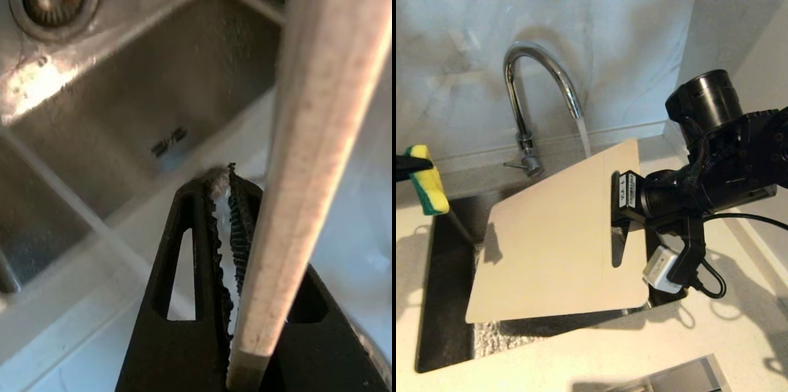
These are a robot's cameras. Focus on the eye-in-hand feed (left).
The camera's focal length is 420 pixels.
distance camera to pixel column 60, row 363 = 523 mm
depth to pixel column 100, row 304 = 541 mm
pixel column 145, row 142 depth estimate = 500 mm
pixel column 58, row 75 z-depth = 524 mm
